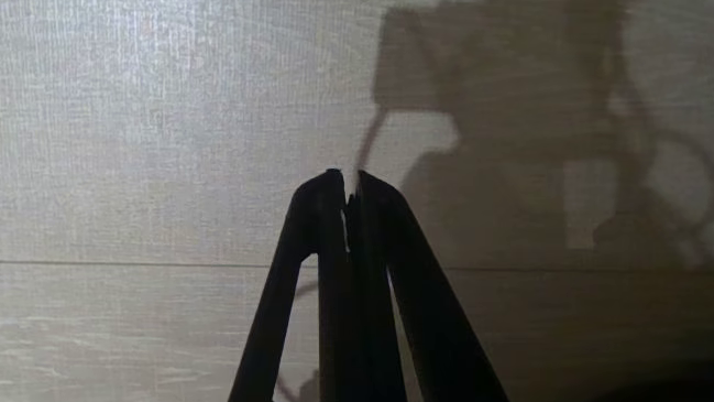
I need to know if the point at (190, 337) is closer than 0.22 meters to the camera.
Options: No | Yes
No
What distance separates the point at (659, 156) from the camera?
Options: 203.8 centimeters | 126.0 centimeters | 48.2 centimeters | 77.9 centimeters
48.2 centimeters
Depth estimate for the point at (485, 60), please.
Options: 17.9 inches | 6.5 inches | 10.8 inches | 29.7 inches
17.9 inches
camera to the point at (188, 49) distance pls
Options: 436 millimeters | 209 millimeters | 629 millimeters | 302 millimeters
436 millimeters
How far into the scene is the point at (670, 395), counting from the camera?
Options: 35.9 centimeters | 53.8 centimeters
53.8 centimeters
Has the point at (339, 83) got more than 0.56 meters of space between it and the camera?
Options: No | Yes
No
